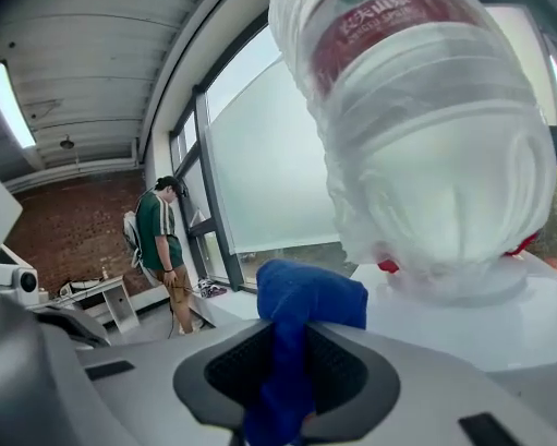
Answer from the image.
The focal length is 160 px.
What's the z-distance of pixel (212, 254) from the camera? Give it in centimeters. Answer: Around 198.3cm.
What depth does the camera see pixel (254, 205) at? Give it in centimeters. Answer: Looks like 125.3cm.
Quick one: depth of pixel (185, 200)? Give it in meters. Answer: Approximately 2.246m.
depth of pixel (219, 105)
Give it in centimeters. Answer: Estimated at 140.2cm.
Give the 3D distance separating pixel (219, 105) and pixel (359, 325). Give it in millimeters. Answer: Close to 1890mm.
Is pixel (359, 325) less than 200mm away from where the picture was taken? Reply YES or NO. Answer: YES
